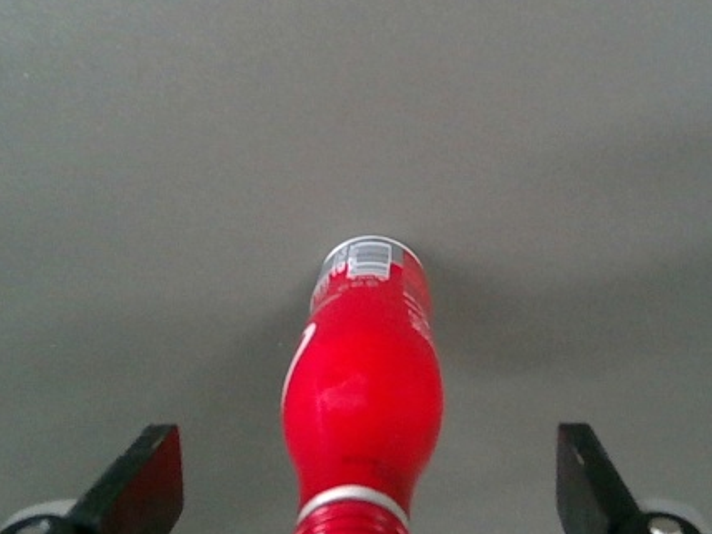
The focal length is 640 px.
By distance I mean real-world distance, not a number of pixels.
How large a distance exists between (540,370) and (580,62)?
0.491 feet

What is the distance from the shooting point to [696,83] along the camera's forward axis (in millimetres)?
270

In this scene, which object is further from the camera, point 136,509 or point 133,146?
point 133,146

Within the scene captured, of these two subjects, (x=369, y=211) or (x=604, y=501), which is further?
(x=369, y=211)

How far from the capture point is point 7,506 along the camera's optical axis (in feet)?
1.146

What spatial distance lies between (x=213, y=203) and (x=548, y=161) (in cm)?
15.4

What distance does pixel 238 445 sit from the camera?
0.335 meters

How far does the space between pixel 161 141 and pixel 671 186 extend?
0.233 metres

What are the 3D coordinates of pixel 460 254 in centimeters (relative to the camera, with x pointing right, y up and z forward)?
(4.9, 0.6, 29.9)

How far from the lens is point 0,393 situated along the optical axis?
329 millimetres

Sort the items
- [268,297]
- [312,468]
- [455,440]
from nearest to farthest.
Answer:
[312,468] < [268,297] < [455,440]

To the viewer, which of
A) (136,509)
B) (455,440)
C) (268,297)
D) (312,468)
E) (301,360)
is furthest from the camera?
(455,440)

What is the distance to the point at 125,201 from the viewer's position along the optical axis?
0.971ft

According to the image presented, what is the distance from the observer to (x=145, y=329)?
12.43 inches

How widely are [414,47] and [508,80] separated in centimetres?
4.4

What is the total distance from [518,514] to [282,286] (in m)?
0.176

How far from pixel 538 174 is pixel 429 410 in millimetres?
148

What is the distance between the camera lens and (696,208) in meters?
0.288

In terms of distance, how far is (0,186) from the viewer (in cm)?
29.6

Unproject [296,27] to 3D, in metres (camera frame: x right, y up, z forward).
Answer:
(-0.025, 0.103, 0.269)

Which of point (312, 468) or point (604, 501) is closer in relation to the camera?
point (604, 501)

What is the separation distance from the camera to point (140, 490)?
0.125 metres

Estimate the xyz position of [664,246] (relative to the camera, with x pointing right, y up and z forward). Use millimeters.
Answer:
(147, 10, 295)
